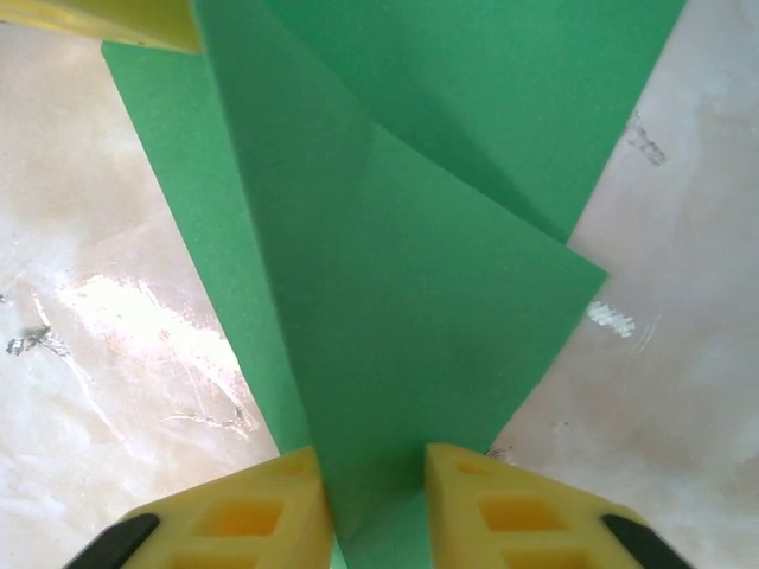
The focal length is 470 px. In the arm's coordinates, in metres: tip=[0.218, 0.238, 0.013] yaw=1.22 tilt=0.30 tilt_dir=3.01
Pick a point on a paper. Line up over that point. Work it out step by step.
Paper: at (403, 308)
Going straight down, the gripper lands at: (384, 452)
Gap right in the picture ≈ 0.004 m
Gap up in the picture ≈ 0.030 m
Picture right, in the arm's axes = (cos(yaw), sin(yaw)) = (cos(1.22), sin(1.22)) = (0.344, 0.939)
Picture up, in the arm's axes = (-sin(yaw), cos(yaw)) = (-0.939, 0.344)
Move = gap right × picture right + gap up × picture up = 0.004 × (0.344, 0.939) + 0.030 × (-0.939, 0.344) = (-0.027, 0.014) m
New position = tip + move = (0.218, 0.238) + (-0.027, 0.014) = (0.191, 0.252) m
Length of the move = √((-0.027)² + 0.014²) = 0.030 m
Lined up to begin with (within 0.02 m)? 0.030 ≥ 0.02, so no
